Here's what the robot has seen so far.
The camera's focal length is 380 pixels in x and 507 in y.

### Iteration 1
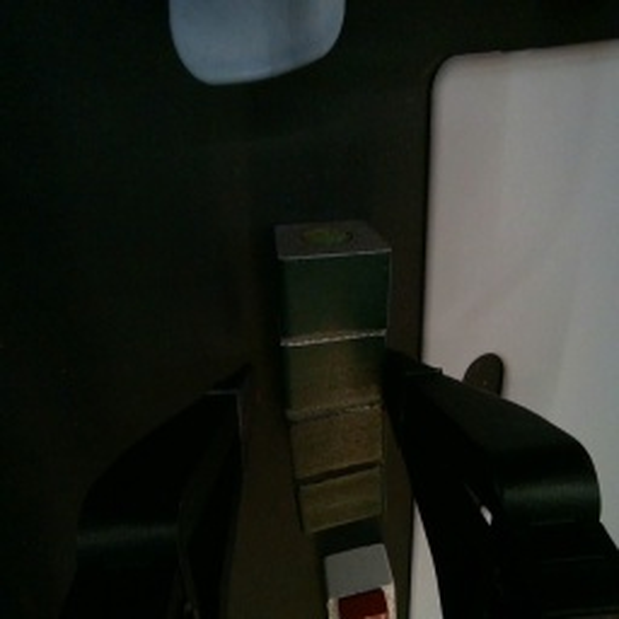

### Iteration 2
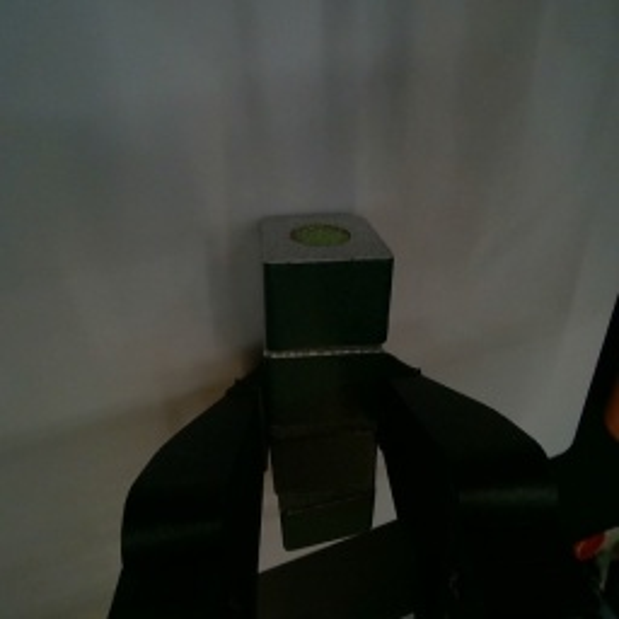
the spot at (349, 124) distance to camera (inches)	4.0
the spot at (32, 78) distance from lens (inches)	3.3
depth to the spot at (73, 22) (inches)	3.2
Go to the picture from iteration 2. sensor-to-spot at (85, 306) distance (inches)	4.2
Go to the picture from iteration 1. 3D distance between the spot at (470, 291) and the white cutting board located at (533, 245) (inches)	0.9
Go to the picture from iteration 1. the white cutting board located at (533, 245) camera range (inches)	4.8
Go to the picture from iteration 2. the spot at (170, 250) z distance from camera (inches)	4.1
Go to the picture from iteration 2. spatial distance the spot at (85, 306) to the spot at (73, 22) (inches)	2.1
